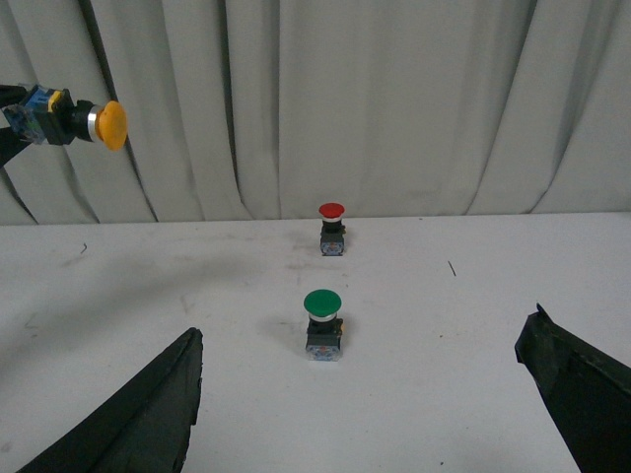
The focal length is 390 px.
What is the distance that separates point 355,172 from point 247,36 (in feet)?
0.837

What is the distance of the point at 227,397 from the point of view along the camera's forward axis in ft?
1.279

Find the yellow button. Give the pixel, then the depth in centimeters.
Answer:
(72, 118), 28.3 centimeters

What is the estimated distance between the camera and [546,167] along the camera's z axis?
63.1 centimetres

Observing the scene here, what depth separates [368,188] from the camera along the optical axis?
66.2 cm

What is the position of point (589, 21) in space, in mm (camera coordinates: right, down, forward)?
(364, -294, 520)

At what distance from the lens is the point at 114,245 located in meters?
0.654

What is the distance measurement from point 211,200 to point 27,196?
1.090 feet

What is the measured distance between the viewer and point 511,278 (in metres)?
0.542

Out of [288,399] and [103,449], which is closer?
[103,449]

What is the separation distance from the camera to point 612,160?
0.621m

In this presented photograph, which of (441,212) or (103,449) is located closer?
(103,449)

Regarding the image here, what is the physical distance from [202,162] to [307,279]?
0.839 ft

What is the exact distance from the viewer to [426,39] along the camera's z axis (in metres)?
0.523

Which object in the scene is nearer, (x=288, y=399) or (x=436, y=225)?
(x=288, y=399)

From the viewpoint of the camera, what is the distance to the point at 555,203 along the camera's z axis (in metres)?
0.677

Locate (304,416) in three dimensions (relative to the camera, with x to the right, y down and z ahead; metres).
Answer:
(-0.012, 0.166, 0.369)

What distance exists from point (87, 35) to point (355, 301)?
518mm
